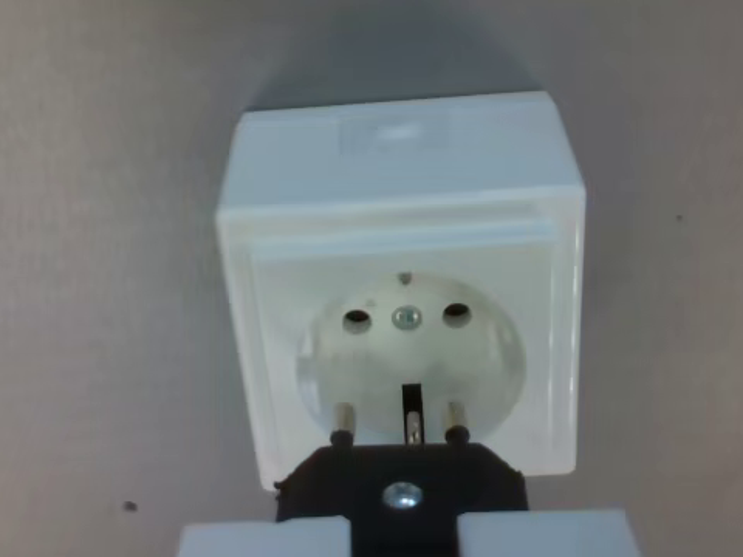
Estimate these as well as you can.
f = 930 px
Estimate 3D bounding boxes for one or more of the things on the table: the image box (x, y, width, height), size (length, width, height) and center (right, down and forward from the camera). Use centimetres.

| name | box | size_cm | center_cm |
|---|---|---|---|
| white power socket | [217, 93, 368, 396] | [6.0, 5.8, 5.0] | [0.6, 0.0, 18.3] |

